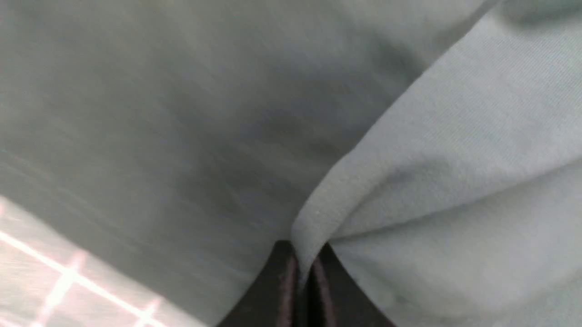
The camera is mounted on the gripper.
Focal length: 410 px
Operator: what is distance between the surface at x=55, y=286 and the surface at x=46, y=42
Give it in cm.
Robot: Roughly 11.0 cm in a straight line.
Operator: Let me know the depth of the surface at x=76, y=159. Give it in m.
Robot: 0.163 m from the camera.
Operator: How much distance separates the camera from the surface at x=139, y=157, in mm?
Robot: It's roughly 162 mm from the lens.
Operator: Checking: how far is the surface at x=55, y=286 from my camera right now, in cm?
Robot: It's about 18.8 cm away.
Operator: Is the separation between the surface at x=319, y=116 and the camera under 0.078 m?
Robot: nope
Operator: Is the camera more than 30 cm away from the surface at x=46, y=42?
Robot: nope
